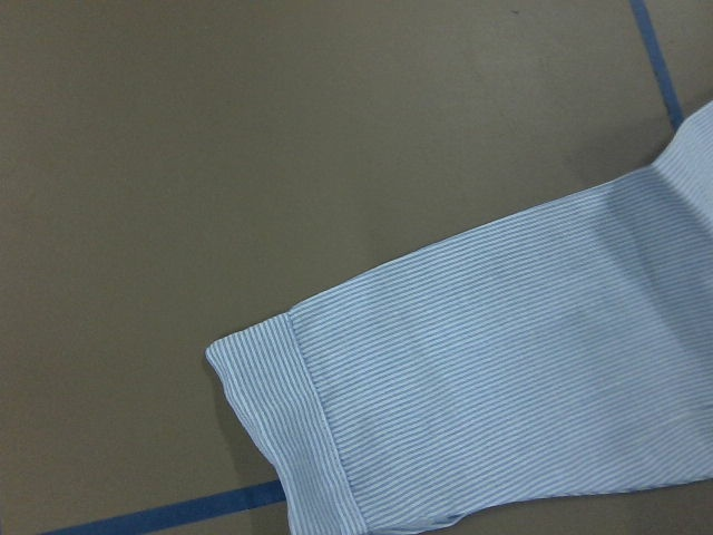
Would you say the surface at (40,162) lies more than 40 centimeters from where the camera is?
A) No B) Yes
A)
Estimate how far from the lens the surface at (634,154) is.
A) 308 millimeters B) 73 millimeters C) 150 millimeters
A)
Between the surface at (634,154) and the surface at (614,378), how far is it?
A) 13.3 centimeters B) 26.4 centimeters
A)
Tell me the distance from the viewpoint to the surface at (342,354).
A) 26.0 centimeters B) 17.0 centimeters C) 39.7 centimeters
A)
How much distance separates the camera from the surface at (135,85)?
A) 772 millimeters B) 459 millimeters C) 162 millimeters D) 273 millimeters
D)
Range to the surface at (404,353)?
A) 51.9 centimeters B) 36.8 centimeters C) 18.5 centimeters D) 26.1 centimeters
D)
